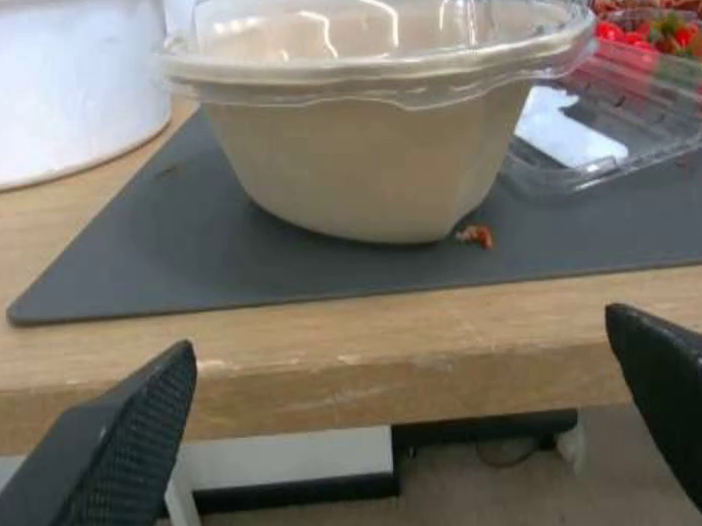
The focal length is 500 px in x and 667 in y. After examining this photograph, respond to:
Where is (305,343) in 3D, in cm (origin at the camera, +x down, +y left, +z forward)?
(2.2, 1.7, 18.1)

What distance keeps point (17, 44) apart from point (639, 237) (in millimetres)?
348

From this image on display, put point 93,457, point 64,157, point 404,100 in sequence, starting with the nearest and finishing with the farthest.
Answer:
point 93,457
point 404,100
point 64,157

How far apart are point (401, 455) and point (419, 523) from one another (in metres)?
0.160

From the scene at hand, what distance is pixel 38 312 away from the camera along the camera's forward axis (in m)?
0.215

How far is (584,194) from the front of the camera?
0.238 m

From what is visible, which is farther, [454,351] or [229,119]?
[229,119]

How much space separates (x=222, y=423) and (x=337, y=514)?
38.59 inches

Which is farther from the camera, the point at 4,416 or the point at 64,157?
the point at 64,157

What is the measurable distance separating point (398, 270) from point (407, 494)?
38.92 inches

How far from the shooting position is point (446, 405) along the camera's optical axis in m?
0.175

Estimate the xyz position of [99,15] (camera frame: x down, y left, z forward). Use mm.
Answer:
(-121, 165, 329)

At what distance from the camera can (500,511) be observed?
104.9cm

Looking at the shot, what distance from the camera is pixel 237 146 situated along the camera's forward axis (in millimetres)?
219

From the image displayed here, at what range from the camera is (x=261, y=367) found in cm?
17.5

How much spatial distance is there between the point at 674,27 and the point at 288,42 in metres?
0.272

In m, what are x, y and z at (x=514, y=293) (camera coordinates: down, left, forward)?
(0.009, -0.062, 0.187)

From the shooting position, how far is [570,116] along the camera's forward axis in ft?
1.002

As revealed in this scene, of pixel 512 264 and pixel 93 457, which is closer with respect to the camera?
pixel 93 457

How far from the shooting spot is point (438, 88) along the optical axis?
6.11 inches

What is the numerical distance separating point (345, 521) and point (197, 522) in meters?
0.332

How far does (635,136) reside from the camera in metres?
0.269

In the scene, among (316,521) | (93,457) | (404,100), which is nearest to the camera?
(93,457)
